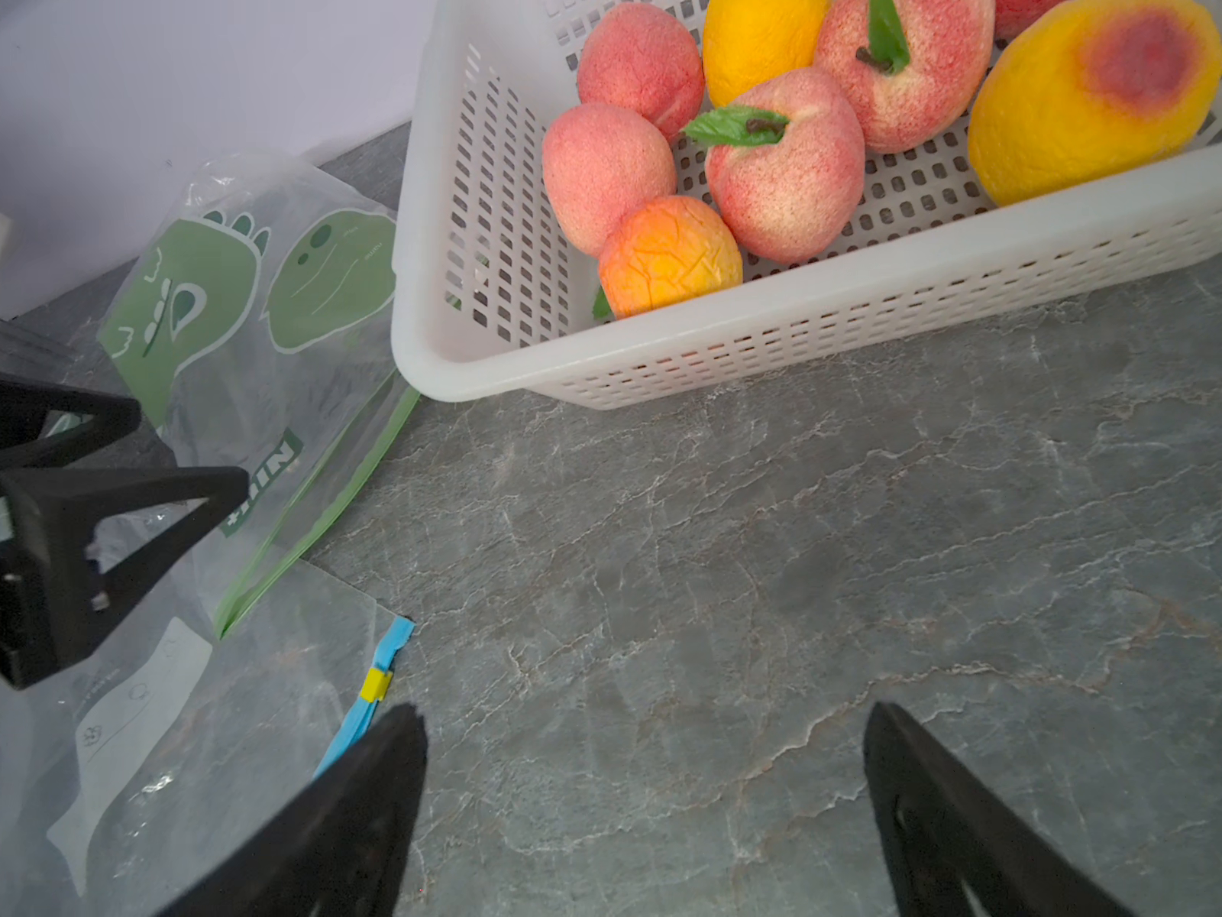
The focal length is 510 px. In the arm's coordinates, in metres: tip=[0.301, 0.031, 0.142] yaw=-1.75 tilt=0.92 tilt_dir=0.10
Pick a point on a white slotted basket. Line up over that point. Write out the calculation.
White slotted basket: at (929, 262)
Going straight down, the gripper lands at: (752, 711)
Gap right in the image ~ 0.071 m
Gap up in the image ~ 0.104 m
Image right, in the arm's axes = (cos(yaw), sin(yaw)) = (cos(-1.75), sin(-1.75)) = (-0.178, -0.984)
Image up, in the arm's axes = (-sin(yaw), cos(yaw)) = (0.984, -0.178)
Move = gap right * image right + gap up * image up = 0.071 * (-0.178, -0.984) + 0.104 * (0.984, -0.178) = (0.090, -0.088) m
Target = tip + move = (0.301, 0.031) + (0.090, -0.088) = (0.391, -0.057) m
Distance to move = sqrt(0.090**2 + (-0.088)**2) = 0.126 m
Already lined up (within 0.02 m)? 0.126 >= 0.02, so no
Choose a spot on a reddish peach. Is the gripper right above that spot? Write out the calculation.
Reddish peach: at (787, 189)
Going straight down, the gripper lands at: (752, 711)
Gap right in the image ~ 0.039 m
Gap up in the image ~ 0.182 m
Image right, in the arm's axes = (cos(yaw), sin(yaw)) = (cos(-1.75), sin(-1.75)) = (-0.178, -0.984)
Image up, in the arm's axes = (-sin(yaw), cos(yaw)) = (0.984, -0.178)
Move = gap right * image right + gap up * image up = 0.039 * (-0.178, -0.984) + 0.182 * (0.984, -0.178) = (0.172, -0.071) m
Target = tip + move = (0.301, 0.031) + (0.172, -0.071) = (0.473, -0.040) m
Distance to move = sqrt(0.172**2 + (-0.071)**2) = 0.186 m
Lined up (within 0.02 m)? 0.186 >= 0.02, so no
